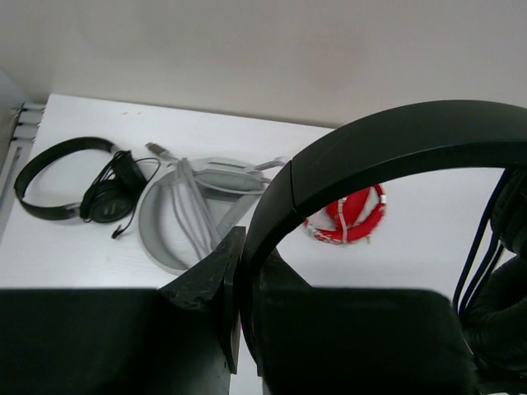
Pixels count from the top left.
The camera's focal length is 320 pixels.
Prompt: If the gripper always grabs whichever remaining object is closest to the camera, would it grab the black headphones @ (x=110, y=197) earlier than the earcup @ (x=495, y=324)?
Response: no

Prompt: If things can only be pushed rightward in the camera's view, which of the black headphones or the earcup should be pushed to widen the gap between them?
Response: the earcup

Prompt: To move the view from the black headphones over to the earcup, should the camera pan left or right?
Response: right

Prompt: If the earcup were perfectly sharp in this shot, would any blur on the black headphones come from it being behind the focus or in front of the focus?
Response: behind the focus

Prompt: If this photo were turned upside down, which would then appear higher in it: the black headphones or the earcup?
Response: the earcup

